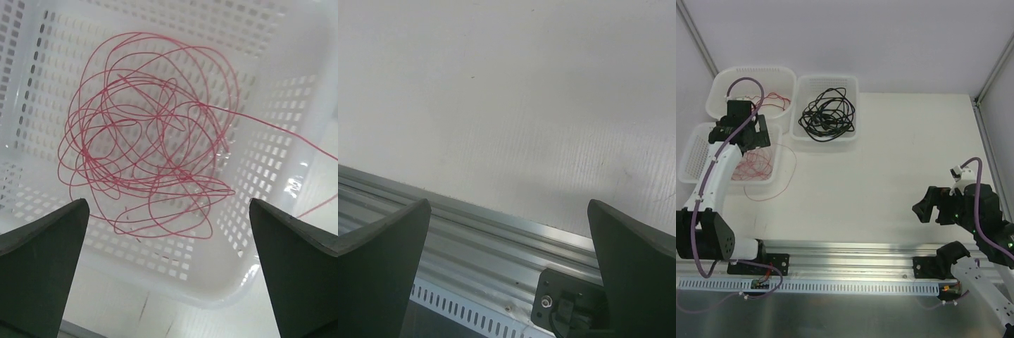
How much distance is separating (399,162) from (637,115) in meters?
0.334

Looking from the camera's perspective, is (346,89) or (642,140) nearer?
(642,140)

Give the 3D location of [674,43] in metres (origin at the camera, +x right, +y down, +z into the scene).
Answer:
(0.174, -0.130, 0.282)

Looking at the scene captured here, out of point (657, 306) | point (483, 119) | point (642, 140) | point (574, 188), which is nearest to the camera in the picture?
point (657, 306)

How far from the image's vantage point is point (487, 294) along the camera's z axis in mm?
358

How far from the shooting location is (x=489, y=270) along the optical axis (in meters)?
0.358

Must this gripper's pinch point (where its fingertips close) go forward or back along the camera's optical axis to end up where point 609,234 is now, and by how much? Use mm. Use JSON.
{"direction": "back", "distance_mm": 33}

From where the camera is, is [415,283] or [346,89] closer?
[415,283]

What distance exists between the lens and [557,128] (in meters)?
0.328

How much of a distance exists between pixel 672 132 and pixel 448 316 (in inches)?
14.45

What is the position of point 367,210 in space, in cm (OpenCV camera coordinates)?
(-22.5, 6.8, 44.2)

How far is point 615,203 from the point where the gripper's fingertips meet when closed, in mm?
196

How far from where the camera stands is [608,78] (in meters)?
0.307

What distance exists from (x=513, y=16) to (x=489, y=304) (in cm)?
37.5

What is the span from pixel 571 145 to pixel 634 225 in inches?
8.98

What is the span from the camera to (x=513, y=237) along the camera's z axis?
0.347 metres

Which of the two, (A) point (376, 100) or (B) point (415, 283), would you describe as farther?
(A) point (376, 100)

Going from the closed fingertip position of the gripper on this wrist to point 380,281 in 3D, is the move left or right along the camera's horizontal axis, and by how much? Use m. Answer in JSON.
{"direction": "left", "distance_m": 0.043}

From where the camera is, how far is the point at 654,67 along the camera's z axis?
0.949ft

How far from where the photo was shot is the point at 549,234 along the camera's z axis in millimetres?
331

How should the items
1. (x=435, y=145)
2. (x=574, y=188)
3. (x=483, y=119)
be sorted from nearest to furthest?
1. (x=574, y=188)
2. (x=483, y=119)
3. (x=435, y=145)

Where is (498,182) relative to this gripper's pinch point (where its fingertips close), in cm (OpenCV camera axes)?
(-1.1, -0.2, 20.8)

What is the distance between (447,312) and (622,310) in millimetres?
341

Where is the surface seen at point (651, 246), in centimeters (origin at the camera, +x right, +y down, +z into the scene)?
(4.4, 2.3, 8.1)

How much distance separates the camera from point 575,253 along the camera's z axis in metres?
0.319

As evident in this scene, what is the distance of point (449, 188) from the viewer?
38.5 centimetres

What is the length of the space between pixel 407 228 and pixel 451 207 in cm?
26.9
